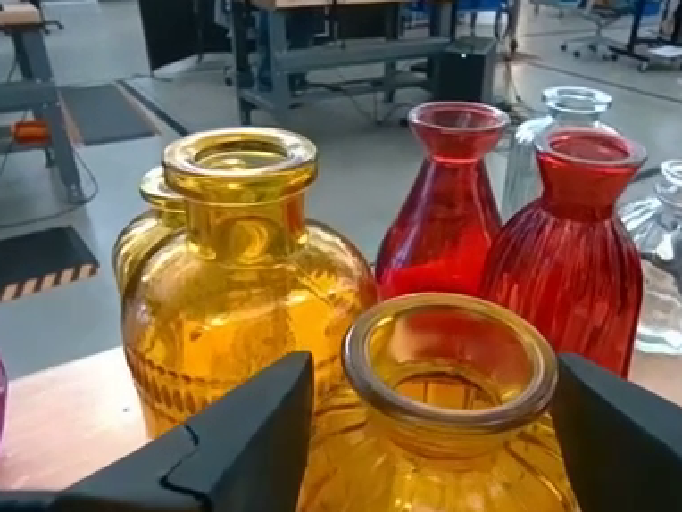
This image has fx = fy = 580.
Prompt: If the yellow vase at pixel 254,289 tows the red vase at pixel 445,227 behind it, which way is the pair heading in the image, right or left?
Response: left

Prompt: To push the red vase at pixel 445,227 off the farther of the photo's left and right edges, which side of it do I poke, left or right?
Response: right

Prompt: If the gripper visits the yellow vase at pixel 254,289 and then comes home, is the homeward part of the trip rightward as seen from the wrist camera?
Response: yes

